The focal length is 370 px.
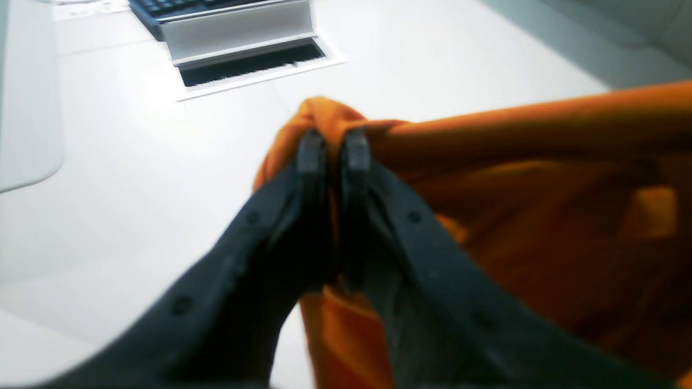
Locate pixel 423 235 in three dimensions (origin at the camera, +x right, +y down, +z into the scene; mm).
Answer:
(16, 8, 76)

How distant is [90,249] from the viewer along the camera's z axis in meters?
0.351

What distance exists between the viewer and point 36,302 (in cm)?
32.0

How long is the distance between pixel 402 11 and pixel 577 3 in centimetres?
32.4

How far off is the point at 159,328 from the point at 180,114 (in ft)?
1.523

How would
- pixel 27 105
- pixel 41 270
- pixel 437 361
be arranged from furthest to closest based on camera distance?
1. pixel 27 105
2. pixel 41 270
3. pixel 437 361

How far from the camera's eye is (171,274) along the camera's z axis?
33.9 cm

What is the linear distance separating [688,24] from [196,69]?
2.533ft

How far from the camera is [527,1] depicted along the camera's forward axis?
66.0 centimetres

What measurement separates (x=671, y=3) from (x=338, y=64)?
0.557 m

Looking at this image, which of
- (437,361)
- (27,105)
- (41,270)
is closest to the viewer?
(437,361)

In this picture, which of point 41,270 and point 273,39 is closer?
point 41,270

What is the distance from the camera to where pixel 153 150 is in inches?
16.87

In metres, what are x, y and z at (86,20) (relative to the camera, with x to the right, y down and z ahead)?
(-0.430, -0.289, 0.595)

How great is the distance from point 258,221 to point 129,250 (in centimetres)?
33.2

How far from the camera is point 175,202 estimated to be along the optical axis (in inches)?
15.18

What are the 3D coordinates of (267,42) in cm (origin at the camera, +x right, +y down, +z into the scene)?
(-11.9, -22.9, 55.0)

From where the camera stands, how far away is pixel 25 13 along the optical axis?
606 mm

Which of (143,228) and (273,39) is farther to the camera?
(273,39)

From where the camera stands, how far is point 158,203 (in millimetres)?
385

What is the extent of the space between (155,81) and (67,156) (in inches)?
6.02

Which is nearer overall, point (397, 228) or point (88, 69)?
point (397, 228)

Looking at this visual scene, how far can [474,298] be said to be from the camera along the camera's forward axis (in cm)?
6.2
